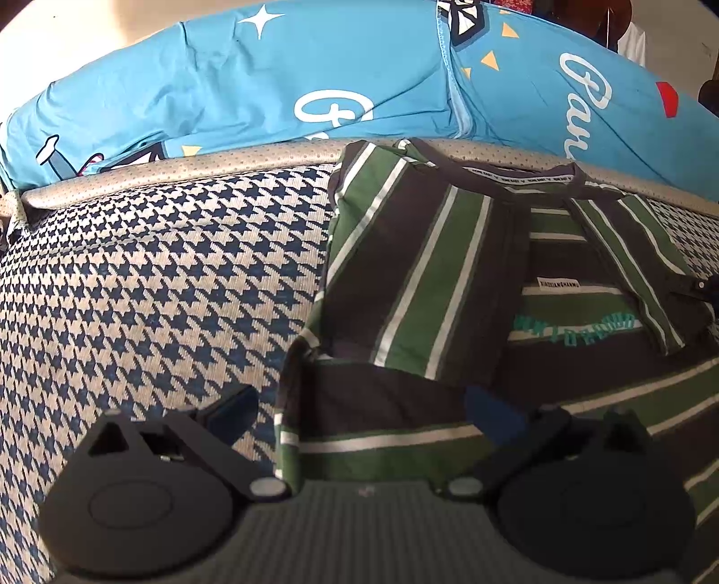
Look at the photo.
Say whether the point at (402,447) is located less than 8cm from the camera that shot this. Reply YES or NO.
NO.
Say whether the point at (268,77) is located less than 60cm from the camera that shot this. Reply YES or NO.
YES.
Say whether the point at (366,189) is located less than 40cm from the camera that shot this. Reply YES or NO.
YES.
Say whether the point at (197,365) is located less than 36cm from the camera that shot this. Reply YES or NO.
YES.
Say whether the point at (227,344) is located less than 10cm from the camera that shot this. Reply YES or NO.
NO.
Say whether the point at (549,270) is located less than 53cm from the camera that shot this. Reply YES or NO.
YES.
